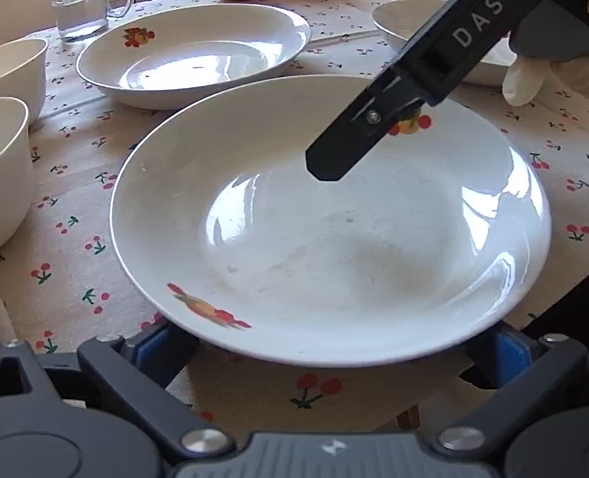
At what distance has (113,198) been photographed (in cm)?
16.1

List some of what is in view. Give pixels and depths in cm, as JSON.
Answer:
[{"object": "cherry-print tablecloth", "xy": [74, 190], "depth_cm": 22.8}, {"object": "white fruit-print plate", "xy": [327, 225], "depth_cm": 19.2}]

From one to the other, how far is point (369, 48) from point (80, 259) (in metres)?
0.299

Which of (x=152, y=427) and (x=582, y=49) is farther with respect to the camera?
(x=582, y=49)

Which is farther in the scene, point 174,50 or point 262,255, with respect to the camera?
point 174,50

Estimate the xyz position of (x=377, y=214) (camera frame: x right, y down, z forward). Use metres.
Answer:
(0.037, -0.011, 0.195)

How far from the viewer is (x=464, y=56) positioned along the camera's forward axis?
12.2cm

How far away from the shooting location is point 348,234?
7.37 inches

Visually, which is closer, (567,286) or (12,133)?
(567,286)

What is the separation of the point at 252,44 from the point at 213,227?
0.741ft

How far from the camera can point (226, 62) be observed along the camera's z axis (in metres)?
0.337

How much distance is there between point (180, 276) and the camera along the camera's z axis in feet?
0.522

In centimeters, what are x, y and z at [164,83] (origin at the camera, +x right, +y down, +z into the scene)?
(-10.1, -11.6, 31.1)

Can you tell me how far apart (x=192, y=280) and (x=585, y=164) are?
240mm

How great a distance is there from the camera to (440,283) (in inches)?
6.43

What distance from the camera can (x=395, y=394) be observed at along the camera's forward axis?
0.459ft

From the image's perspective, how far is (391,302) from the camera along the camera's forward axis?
0.159m

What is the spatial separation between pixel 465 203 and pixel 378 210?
4.0cm
